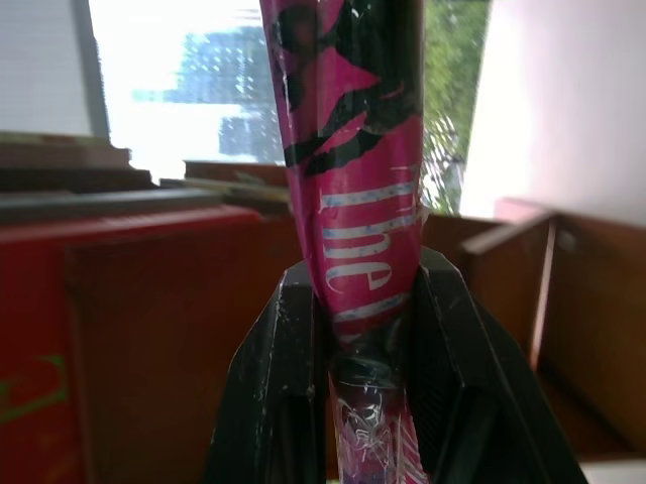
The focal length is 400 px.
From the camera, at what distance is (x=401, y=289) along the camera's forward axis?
0.070m

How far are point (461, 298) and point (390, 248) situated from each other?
1.6 cm

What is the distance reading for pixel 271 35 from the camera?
61mm

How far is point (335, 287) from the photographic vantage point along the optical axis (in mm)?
69

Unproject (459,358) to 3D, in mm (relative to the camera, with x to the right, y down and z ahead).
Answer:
(21, 17, 60)

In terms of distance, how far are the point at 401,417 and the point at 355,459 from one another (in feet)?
0.055

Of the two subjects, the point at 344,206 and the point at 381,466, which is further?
the point at 381,466

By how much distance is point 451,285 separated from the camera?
72 mm

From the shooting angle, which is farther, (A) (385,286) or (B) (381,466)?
(B) (381,466)

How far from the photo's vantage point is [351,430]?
0.271ft

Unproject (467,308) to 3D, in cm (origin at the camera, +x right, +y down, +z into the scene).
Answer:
(2.4, 1.1, 6.7)

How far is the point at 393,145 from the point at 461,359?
1.33 inches

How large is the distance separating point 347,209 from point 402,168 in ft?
0.035

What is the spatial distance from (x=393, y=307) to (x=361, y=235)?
0.050 ft

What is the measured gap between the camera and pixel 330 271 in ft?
0.223

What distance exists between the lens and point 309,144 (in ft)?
0.203

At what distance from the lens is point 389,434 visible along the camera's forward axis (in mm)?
83

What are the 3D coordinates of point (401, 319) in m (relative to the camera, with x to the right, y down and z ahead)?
(0.014, 0.013, 0.072)

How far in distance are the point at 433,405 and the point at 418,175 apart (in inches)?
1.50

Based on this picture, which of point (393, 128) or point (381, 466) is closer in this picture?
point (393, 128)

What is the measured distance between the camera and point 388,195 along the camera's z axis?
63mm
